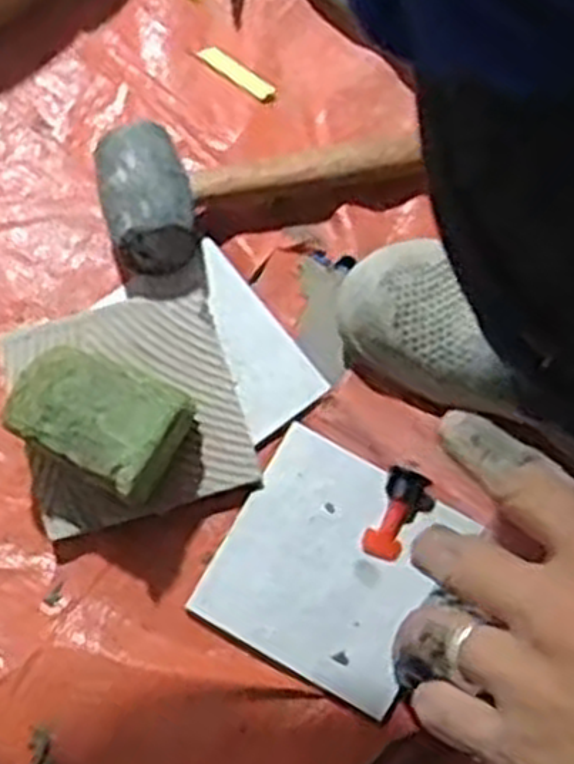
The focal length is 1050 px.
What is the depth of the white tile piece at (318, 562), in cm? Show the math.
Endpoints: (196, 584), (397, 697)
Physical span ≈ 15.6 cm
Apparent span = sqrt((397 - 196)^2 + (697 - 584)^2) = 231 px
Depth = focal length * physical span / apparent span = 1050 * 15.6 / 231 = 70.9 cm
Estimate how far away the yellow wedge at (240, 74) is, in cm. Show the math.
Endpoints: (201, 49), (273, 99)
Physical span ≈ 6.5 cm
Apparent span = sqrt((273 - 201)^2 + (99 - 49)^2) = 88 px
Depth = focal length * physical span / apparent span = 1050 * 6.5 / 88 = 77.6 cm
